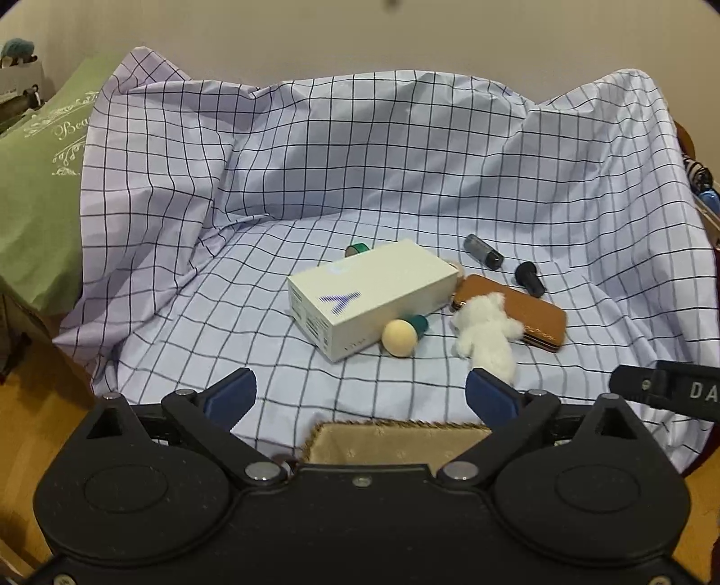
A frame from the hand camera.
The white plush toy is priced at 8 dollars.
Q: Does the point at (x=553, y=224) appear deeper in the image than the small white plush toy at (x=487, y=335)? (Y/N)
A: Y.
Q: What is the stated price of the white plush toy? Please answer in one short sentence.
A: The stated price of the white plush toy is 8 dollars.
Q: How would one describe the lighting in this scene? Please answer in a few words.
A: Bright, fairly even indoor lighting
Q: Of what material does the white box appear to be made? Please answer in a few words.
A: Cardboard or paperboard
Q: What is the direct line distance between the point at (x=83, y=225) and the point at (x=386, y=321)? Use millimeters.
A: Approximately 365 millimetres.
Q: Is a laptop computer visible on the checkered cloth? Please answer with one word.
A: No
Q: What's the depth of the white box at (x=369, y=297) in this frame? Use millimeters.
A: Approximately 338 millimetres.
